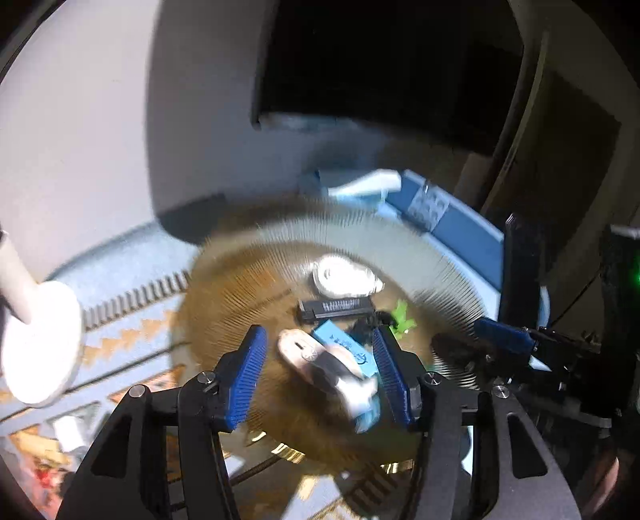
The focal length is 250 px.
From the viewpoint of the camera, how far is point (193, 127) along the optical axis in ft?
0.75

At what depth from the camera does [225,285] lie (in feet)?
0.66

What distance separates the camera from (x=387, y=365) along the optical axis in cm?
9.3

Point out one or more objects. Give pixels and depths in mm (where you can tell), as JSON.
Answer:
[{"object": "patterned mat", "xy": [132, 336], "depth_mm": 182}, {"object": "monkey figurine", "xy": [348, 384], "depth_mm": 145}, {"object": "ribbed amber glass plate", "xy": [248, 276]}]

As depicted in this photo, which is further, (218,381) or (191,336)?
(191,336)

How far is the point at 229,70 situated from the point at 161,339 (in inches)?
11.72

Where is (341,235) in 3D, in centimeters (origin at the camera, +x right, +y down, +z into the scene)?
(3.1, -4.0, 31.1)

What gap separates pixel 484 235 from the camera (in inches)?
13.47

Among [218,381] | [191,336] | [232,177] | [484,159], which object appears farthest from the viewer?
[484,159]

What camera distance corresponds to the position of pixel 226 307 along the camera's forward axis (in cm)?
19.7

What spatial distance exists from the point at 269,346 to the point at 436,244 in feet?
1.16

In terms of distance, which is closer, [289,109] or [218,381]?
[218,381]

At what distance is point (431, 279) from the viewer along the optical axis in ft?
0.89

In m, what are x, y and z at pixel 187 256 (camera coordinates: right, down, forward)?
(-0.157, -0.012, 0.269)

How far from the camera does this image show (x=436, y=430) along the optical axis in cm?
5.1

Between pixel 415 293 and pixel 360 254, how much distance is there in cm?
8.8

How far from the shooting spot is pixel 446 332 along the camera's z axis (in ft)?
0.79

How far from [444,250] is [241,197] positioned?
1.177ft
